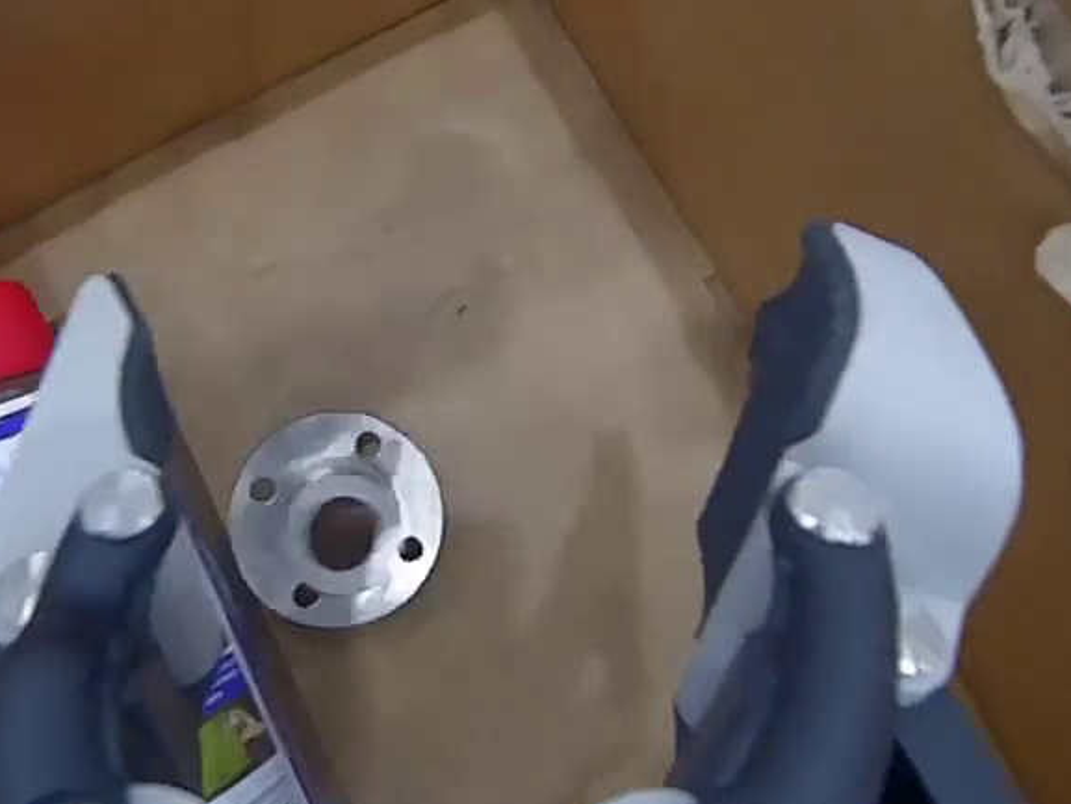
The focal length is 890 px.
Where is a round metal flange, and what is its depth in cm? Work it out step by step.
Location: (342, 505)
Opposite edges: (335, 413), (335, 628)
Span in pixels = 628 - 413 = 215 px
Actual span ≈ 5.7 cm
Distance = focal length · actual span / span in pixels = 890 · 5.7 / 215 = 23.6 cm
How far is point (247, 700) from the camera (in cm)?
19.6
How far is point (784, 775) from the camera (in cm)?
6.0
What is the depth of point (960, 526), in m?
0.080
